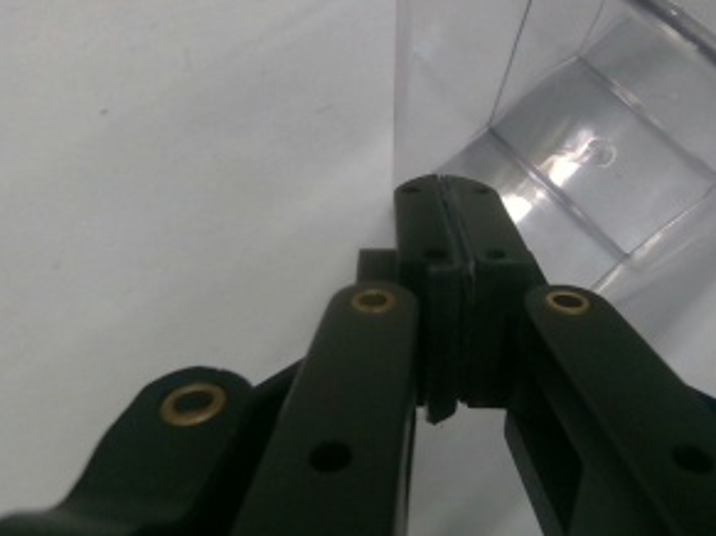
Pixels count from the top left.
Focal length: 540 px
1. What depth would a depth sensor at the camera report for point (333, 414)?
roughly 6.1 cm
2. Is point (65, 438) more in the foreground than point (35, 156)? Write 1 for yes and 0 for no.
1
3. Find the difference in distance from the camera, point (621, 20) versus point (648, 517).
roughly 12.5 cm
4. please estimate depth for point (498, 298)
roughly 8.7 cm
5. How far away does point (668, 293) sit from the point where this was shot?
roughly 14.1 cm
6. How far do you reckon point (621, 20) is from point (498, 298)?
roughly 14.0 cm
